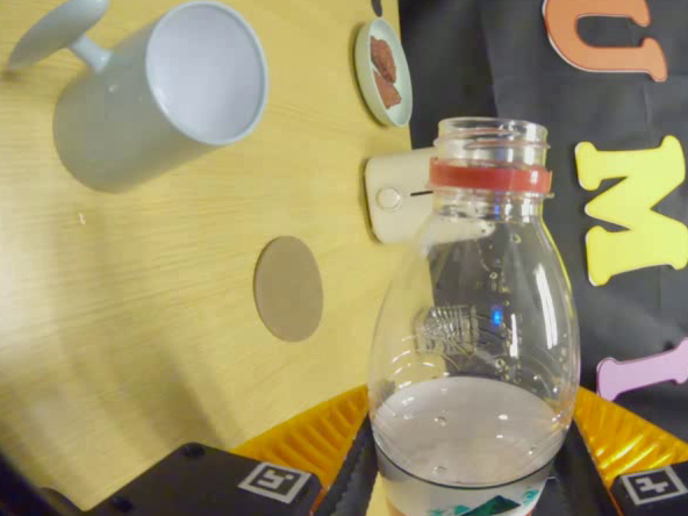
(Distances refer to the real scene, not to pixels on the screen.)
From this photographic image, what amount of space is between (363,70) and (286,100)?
204 millimetres

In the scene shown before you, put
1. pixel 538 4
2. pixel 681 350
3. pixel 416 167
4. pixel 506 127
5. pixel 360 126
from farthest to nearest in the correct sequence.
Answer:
pixel 681 350, pixel 538 4, pixel 360 126, pixel 416 167, pixel 506 127

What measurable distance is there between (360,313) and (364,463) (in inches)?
12.66

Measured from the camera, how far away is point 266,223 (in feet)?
1.012

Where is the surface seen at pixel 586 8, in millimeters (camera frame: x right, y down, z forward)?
(492, -669, 556)

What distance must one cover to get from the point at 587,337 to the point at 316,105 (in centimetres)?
80.5

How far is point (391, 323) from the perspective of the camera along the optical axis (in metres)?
0.097

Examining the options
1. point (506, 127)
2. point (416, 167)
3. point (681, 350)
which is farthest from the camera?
point (681, 350)

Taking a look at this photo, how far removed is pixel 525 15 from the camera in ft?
2.005

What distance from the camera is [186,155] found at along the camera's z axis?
14.3 cm

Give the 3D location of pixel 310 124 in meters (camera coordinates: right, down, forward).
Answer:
(-0.043, -0.158, 0.383)

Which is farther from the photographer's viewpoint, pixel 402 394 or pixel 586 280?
pixel 586 280

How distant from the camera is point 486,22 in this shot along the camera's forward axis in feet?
2.117

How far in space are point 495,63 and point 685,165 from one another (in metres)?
0.520

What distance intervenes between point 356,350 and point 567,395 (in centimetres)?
32.1

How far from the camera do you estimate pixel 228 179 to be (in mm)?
273

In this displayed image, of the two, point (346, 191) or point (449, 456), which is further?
point (346, 191)

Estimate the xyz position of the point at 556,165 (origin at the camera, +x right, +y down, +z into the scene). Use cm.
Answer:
(43.0, -22.4, 67.9)

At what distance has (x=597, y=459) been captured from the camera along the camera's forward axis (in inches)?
2.66

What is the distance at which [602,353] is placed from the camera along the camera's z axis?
2.423 ft

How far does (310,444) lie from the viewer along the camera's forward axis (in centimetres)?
9.9

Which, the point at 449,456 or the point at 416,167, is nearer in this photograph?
the point at 449,456

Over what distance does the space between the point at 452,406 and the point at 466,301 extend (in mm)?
30
